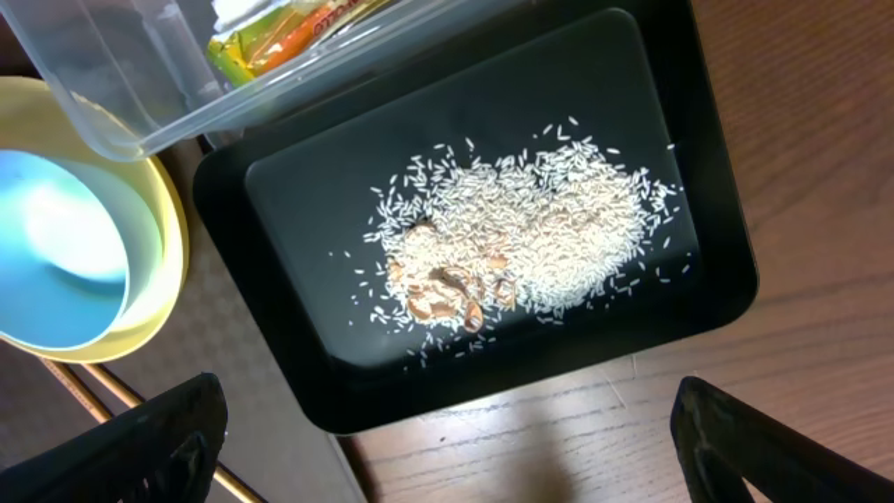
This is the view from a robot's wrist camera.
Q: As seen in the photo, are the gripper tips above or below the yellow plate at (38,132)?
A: below
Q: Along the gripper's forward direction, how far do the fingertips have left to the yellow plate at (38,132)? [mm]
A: roughly 220 mm
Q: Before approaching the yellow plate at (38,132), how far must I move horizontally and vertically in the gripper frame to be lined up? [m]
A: left by 0.261 m; up by 0.020 m
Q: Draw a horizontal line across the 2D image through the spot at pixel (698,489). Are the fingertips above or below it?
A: above
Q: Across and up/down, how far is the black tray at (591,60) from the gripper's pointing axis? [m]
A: right by 0.080 m; up by 0.063 m
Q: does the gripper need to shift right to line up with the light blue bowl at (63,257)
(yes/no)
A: no
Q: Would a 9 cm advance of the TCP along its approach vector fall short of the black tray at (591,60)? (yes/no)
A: yes
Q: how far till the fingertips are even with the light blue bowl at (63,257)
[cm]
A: roughly 20.7 cm
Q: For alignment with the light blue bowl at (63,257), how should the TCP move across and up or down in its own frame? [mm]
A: left by 264 mm; down by 63 mm
